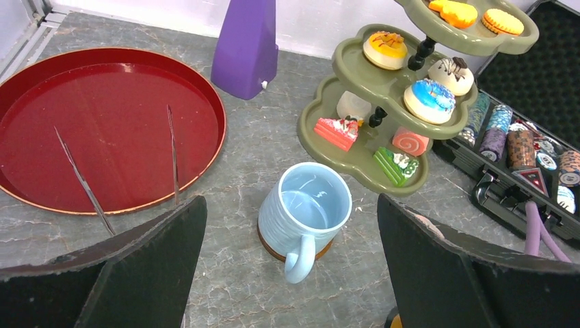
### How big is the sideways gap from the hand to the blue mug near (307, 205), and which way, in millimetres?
21 mm right

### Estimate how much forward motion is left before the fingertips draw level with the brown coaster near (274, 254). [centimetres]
7.0 cm

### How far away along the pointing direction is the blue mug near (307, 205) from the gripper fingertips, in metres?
0.142 m

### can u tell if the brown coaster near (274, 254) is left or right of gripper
left

